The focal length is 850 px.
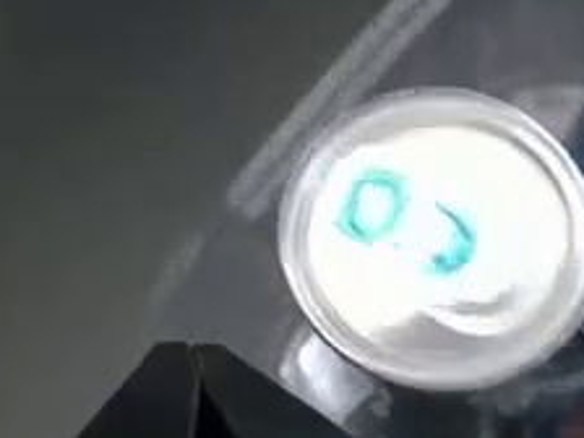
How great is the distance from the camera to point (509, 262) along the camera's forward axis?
155 millimetres

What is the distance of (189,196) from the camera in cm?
31.5

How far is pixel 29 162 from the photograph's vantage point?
1.073 feet

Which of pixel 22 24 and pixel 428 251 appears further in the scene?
pixel 22 24

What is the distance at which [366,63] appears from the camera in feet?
1.04

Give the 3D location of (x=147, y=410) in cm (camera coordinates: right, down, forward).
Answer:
(-1.4, 1.9, 8.2)

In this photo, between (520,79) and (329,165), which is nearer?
(329,165)

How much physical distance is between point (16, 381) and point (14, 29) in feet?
0.48

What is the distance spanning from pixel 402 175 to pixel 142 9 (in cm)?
20.7

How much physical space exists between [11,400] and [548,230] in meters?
0.22

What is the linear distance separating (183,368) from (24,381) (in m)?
0.23

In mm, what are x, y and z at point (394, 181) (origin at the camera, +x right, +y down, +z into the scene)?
(18, -7, 161)

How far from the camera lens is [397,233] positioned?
15.8 centimetres

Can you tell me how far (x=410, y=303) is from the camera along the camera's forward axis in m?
0.15

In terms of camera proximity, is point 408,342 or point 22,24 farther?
point 22,24

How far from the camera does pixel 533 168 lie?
0.16 metres

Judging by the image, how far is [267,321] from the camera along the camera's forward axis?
0.30 metres

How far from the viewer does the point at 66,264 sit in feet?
1.03

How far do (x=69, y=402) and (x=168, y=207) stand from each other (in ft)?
0.27

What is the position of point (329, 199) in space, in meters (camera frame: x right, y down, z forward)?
(0.006, -0.004, 0.162)

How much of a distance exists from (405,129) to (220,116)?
16.6 centimetres
